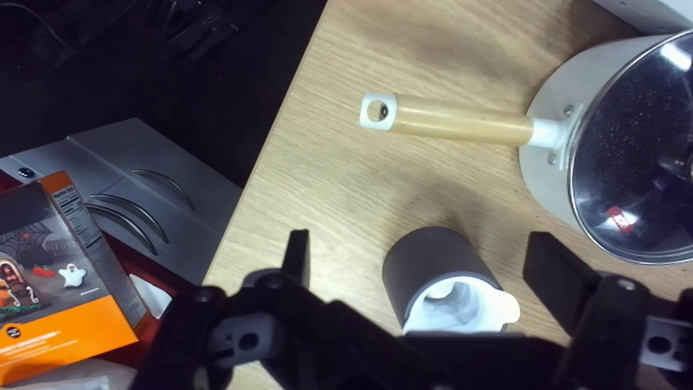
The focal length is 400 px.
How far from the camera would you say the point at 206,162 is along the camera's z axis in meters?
1.096

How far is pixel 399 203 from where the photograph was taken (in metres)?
0.369

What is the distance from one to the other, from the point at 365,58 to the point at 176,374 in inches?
11.75

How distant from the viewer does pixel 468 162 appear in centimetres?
36.0

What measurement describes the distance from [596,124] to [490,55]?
0.359ft

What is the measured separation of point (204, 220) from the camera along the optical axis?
2.663 ft

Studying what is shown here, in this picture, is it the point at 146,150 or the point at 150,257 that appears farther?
the point at 146,150

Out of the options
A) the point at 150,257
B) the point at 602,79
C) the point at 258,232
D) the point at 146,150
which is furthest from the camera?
the point at 146,150

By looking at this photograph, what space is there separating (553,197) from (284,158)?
0.221 metres

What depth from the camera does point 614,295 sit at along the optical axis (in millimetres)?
109

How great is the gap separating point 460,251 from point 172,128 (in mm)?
938

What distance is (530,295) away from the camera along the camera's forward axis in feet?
1.344

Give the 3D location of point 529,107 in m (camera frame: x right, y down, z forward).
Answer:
(0.160, -0.078, 0.345)

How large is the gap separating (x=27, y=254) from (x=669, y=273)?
2.443 feet

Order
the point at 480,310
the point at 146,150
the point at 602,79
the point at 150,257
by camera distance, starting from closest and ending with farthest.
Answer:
the point at 602,79
the point at 480,310
the point at 150,257
the point at 146,150

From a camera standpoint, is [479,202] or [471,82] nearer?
[471,82]

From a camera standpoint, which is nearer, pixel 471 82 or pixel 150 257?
pixel 471 82

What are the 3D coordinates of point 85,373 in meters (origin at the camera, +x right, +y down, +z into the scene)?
(-0.367, 0.249, 0.561)

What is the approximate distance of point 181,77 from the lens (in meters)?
1.030

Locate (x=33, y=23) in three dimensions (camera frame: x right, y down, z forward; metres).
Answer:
(-0.248, -0.138, 0.316)

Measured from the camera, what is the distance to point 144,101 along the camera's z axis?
103.9 centimetres

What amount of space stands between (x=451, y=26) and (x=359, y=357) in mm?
314

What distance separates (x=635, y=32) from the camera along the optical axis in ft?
1.098
